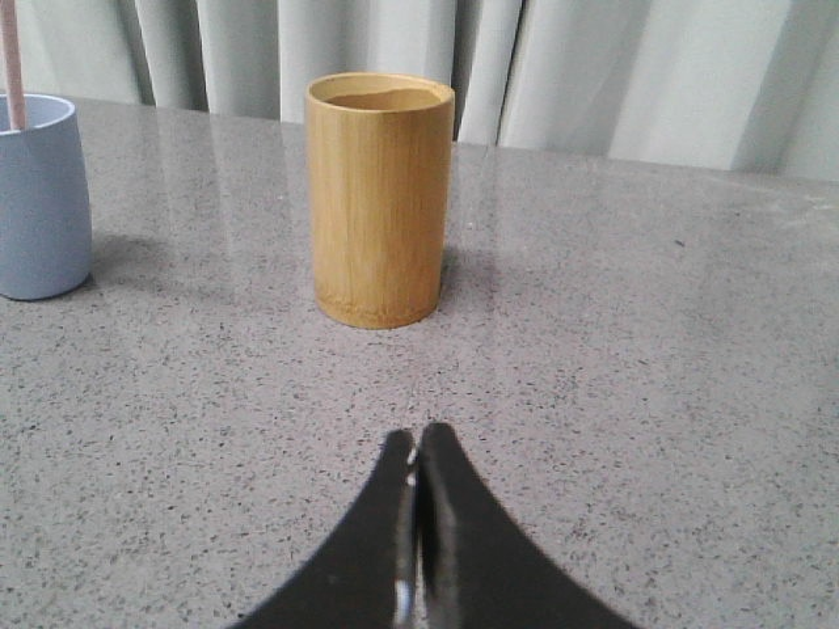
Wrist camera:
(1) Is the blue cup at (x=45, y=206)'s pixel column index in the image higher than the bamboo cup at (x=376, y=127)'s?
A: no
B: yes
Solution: A
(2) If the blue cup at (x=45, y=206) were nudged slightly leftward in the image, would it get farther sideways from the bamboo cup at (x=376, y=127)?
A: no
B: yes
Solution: B
